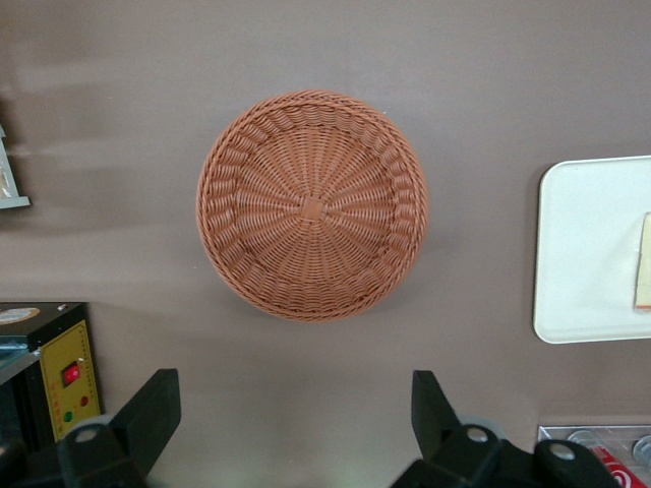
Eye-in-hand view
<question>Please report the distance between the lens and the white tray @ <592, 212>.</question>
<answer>54.5 cm</answer>
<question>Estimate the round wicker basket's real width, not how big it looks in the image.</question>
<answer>29.0 cm</answer>
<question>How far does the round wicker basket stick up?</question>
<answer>6.0 cm</answer>
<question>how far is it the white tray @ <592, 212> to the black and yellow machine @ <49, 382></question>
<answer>76.3 cm</answer>
